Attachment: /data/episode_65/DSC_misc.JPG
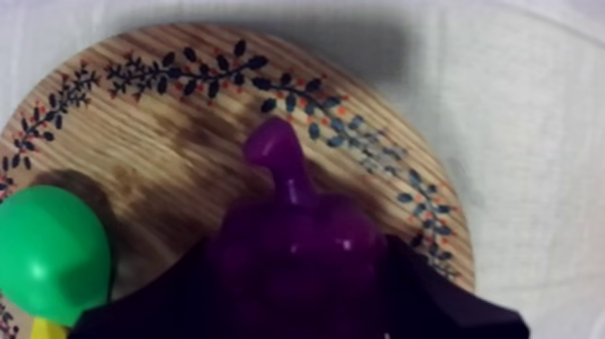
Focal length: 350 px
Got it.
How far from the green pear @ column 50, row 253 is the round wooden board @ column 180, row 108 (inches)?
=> The distance separating the round wooden board @ column 180, row 108 and the green pear @ column 50, row 253 is roughly 3.3 in.
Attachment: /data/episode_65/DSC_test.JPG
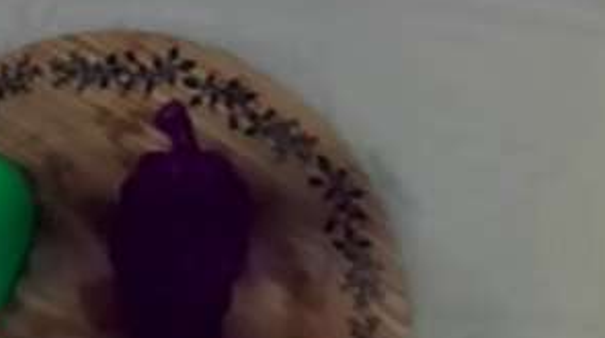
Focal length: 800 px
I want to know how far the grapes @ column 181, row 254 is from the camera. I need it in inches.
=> In camera coordinates, the grapes @ column 181, row 254 has a depth of 13.4 in.
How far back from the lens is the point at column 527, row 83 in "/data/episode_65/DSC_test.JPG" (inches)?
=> The estimated depth of the point at column 527, row 83 in "/data/episode_65/DSC_test.JPG" from the camera is 16.4 in.
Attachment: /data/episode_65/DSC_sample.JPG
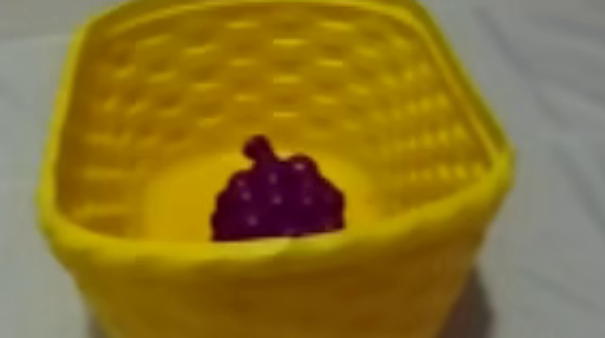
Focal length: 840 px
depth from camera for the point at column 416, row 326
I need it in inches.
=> The distance between the lens and the point at column 416, row 326 is 12.6 in.
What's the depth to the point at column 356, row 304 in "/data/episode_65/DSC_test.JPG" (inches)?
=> Relative to the camera, the point at column 356, row 304 in "/data/episode_65/DSC_test.JPG" sits at a depth of 14.9 in.
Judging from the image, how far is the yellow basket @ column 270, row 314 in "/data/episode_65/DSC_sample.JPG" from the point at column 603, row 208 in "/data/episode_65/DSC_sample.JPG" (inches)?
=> Measured in 3D, the distance from the yellow basket @ column 270, row 314 in "/data/episode_65/DSC_sample.JPG" to the point at column 603, row 208 in "/data/episode_65/DSC_sample.JPG" is 9.6 in.
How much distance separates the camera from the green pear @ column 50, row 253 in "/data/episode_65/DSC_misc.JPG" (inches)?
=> The estimated depth of the green pear @ column 50, row 253 in "/data/episode_65/DSC_misc.JPG" from the camera is 4.2 in.
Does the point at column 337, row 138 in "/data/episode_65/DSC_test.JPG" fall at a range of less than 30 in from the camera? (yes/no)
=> yes
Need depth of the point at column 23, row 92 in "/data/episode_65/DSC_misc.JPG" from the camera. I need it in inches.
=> Measured from the camera, the point at column 23, row 92 in "/data/episode_65/DSC_misc.JPG" is 5.6 in away.
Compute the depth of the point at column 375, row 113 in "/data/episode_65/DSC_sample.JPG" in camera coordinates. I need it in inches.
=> The camera is separated from the point at column 375, row 113 in "/data/episode_65/DSC_sample.JPG" by 18.2 in.
